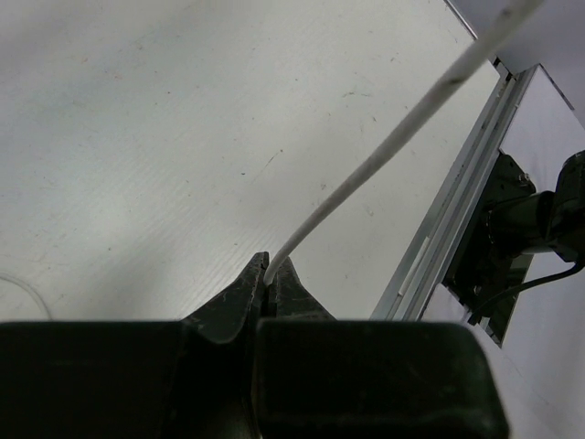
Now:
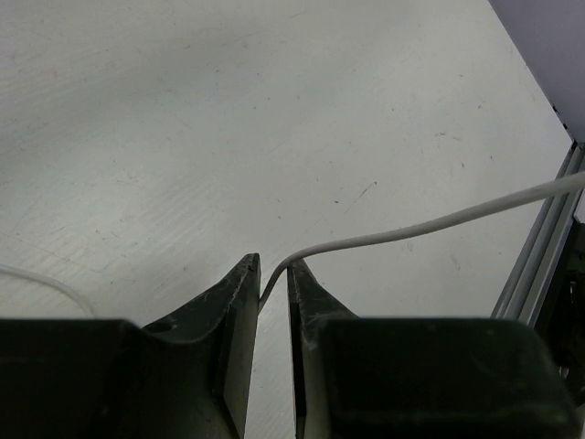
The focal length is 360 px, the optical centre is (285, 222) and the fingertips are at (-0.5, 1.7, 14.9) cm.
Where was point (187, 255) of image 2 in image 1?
[110, 238]
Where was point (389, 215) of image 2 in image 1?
[297, 177]
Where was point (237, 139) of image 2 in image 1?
[142, 135]
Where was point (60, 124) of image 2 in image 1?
out of view
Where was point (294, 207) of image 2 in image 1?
[203, 184]
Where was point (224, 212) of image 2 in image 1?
[137, 199]
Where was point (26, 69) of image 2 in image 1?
out of view
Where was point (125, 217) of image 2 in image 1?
[52, 215]
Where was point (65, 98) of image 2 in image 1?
out of view
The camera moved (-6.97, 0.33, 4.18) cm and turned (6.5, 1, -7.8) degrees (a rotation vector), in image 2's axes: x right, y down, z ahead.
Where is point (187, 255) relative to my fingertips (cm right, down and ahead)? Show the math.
Same point in image 1: (110, 238)
Lens distortion: small
Corrected for the turn = (110, 238) rotated by (-6.5, -1, 7.8) degrees = (97, 255)
Disparity in x = 97 − 187 = -90 px
Pixels from centre = 97 − 285 = -188 px
Depth = (focal length × move right − pixels from centre × move ahead) ÷ disparity = (360 × (-6.97) − (-188) × 4.18) ÷ (-90) = (-2509.2 − (-785.84)) ÷ (-90) = -1723.36 ÷ (-90) = 19.1 cm
Right of the camera = (x − centre x) × depth ÷ focal length = (187 − 285) × 19.1 ÷ 360 = -5.2 cm
Down from the camera = (y − centre y) × depth ÷ focal length = (255 − 222) × 19.1 ÷ 360 = 1.8 cm
From the fingertips = (right, down, depth) − fingertips = (-5.2, 1.8, 19.1) − (-0.5, 1.7, 14.9) = (-4.7, 0.1, 4.2) cm
Is that point where the fingertips would close? no
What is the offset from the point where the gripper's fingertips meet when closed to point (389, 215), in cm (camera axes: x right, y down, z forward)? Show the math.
Same point in image 1: (297, 177)
Lens distortion: small
Corrected for the turn = (297, 177) rotated by (-6.5, -1, 7.8) degrees = (294, 220)
Disparity in x = 294 − 389 = -95 px
Pixels from centre = 294 − 285 = 9 px
Depth = (focal length × move right − pixels from centre × move ahead) ÷ disparity = (360 × (-6.97) − 9 × 4.18) ÷ (-95) = (-2509.2 − 37.62) ÷ (-95) = -2546.82 ÷ (-95) = 26.8 cm
Right of the camera = (x − centre x) × depth ÷ focal length = (389 − 285) × 26.8 ÷ 360 = 7.7 cm
Down from the camera = (y − centre y) × depth ÷ focal length = (215 − 222) × 26.8 ÷ 360 = -0.5 cm
From the fingertips = (right, down, depth) − fingertips = (7.7, -0.5, 26.8) − (-0.5, 1.7, 14.9) = (8.2, -2.2, 11.9) cm
Is that point where the fingertips would close? no
